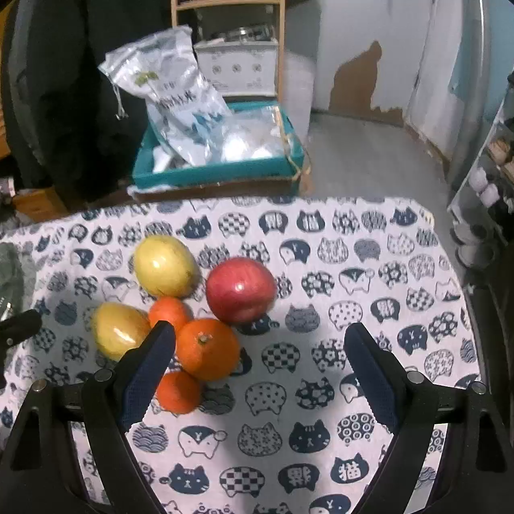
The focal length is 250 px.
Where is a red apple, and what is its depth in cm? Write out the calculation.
Location: (240, 287)
Edge pixels: (206, 290), (275, 290)
Size in pixels = 275 - 206 = 69 px
Actual size: about 6.7 cm
Distance = focal length * actual size / size in pixels = 250 * 6.7 / 69 = 24.3 cm
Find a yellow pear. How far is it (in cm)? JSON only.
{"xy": [121, 327], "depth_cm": 20.8}
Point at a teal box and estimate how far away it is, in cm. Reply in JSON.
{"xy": [249, 170], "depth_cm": 46.2}
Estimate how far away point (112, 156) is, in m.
0.58
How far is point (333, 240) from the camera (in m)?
0.32
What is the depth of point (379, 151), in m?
1.16
